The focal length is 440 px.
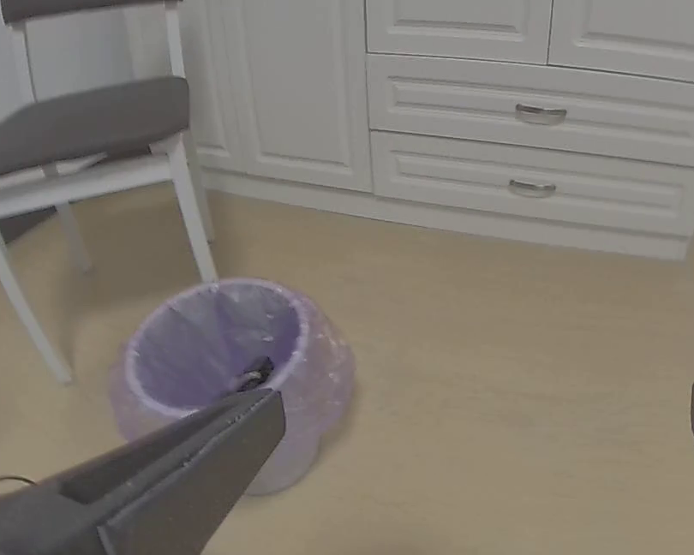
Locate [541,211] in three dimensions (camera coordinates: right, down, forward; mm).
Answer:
(446, -143, 959)

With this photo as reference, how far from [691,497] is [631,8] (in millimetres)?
850

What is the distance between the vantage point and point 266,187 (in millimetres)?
1304

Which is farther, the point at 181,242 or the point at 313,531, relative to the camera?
the point at 181,242

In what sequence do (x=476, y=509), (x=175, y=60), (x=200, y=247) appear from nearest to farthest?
(x=476, y=509)
(x=200, y=247)
(x=175, y=60)

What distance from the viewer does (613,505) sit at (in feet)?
1.75

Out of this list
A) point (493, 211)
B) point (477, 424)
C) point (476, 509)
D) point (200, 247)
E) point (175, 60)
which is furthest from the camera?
point (493, 211)

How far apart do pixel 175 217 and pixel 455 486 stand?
1.05 m

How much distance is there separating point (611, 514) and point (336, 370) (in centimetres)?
42.7

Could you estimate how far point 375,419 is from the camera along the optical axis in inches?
28.76

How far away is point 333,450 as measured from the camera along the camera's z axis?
2.288 ft

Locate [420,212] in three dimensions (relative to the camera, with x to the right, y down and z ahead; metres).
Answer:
(0.183, -0.162, 1.120)

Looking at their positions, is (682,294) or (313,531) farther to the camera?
(682,294)

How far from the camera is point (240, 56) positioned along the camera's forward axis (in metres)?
1.06

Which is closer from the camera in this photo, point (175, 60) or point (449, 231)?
point (175, 60)

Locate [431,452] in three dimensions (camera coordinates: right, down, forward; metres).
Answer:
(0.116, 0.268, 0.666)

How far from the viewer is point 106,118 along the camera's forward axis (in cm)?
68.2

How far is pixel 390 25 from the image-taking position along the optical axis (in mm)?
847

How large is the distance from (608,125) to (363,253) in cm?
63.4

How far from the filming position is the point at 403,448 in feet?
2.23

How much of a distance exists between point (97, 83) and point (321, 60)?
35.00 inches

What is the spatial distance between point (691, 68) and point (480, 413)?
75.8 cm

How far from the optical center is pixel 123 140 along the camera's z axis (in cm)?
62.4
